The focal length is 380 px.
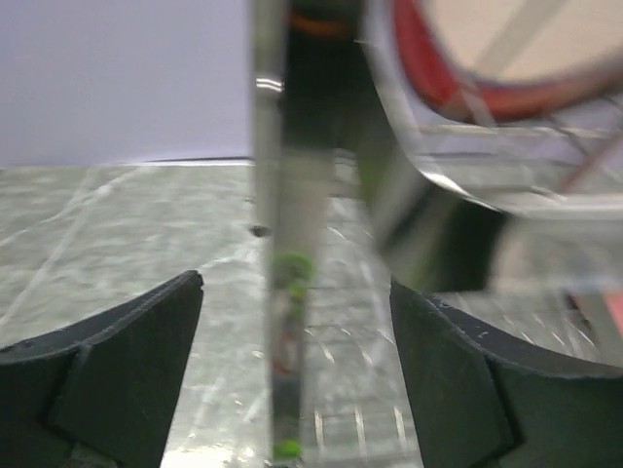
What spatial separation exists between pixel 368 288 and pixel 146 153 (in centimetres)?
35.5

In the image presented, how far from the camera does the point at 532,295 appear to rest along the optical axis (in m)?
0.489

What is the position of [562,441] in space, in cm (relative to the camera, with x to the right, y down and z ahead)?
(3.5, 2.8, 5.2)

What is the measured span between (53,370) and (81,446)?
0.021m

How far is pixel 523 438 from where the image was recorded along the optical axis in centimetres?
6.0

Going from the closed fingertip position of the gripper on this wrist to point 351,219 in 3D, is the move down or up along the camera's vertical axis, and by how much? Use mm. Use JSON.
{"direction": "up", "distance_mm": 40}

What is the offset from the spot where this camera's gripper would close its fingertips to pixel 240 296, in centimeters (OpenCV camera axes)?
(-7.4, 5.2, 28.9)

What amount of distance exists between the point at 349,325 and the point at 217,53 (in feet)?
1.123

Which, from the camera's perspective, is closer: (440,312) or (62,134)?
(440,312)

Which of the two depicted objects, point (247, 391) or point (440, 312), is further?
point (247, 391)

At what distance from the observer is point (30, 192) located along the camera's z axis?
0.482 metres

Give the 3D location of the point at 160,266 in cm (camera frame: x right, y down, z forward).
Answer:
(-17.7, 3.5, 44.7)

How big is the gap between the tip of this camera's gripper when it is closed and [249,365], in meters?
0.280

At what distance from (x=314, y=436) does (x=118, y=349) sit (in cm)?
33.3

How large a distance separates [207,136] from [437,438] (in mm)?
505

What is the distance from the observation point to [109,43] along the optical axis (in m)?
0.394

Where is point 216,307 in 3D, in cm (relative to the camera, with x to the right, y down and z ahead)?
(-10.5, 8.0, 42.8)

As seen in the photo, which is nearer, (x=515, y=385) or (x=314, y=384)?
(x=515, y=385)

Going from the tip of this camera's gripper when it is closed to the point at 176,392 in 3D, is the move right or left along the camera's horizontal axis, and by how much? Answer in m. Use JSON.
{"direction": "left", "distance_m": 0.037}

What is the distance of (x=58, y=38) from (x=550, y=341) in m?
0.636

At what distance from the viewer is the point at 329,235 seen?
50.1cm

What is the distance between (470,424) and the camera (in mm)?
74

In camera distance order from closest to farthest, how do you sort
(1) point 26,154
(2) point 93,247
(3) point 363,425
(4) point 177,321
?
(4) point 177,321, (3) point 363,425, (2) point 93,247, (1) point 26,154

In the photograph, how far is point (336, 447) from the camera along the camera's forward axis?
1.197 feet

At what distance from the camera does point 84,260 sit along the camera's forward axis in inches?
17.30

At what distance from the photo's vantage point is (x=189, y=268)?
45.0 cm

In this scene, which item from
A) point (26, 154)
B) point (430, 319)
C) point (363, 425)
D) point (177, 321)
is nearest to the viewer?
point (430, 319)
